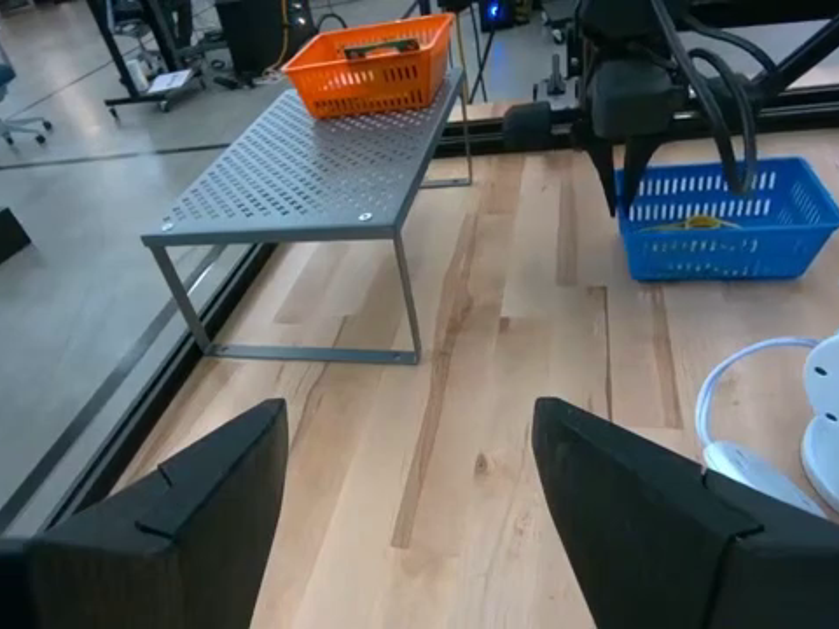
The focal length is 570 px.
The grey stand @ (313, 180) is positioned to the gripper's left.
